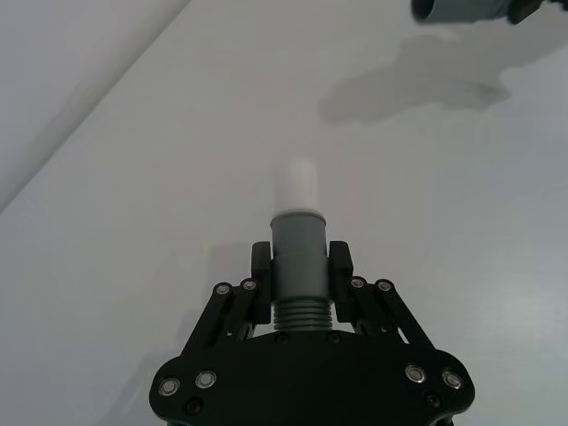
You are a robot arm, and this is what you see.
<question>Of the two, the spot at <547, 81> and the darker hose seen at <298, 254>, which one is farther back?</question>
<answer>The spot at <547, 81>.</answer>
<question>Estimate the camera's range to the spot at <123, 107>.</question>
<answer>28.5 cm.</answer>
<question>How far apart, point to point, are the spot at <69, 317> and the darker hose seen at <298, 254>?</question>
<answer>13.5 cm.</answer>
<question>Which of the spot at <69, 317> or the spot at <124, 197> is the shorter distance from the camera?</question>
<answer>The spot at <69, 317>.</answer>
